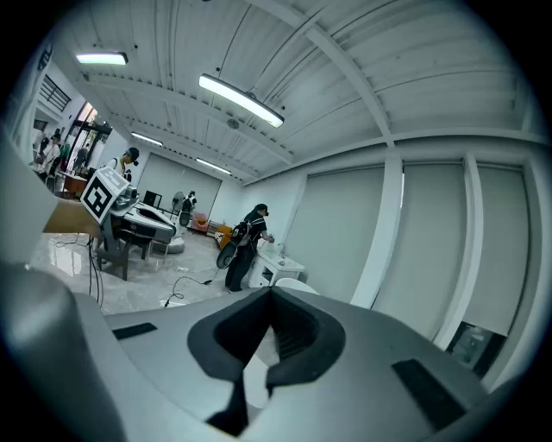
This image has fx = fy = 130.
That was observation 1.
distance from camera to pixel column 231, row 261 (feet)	6.7
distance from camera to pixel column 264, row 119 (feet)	4.8
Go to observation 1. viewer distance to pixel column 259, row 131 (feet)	7.3
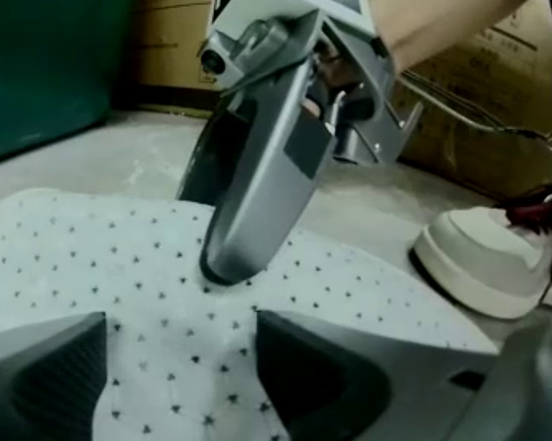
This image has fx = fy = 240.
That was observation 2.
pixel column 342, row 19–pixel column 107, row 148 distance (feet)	1.1
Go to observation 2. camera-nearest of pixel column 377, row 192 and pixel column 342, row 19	pixel column 342, row 19
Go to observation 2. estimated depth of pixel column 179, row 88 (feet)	1.7
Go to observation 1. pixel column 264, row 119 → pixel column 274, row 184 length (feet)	6.9
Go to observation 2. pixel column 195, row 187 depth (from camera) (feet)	0.5
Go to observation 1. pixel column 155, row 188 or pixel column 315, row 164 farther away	pixel column 155, row 188
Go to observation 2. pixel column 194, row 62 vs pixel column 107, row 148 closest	pixel column 107, row 148
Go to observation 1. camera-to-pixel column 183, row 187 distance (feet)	14.3
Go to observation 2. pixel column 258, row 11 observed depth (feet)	0.4
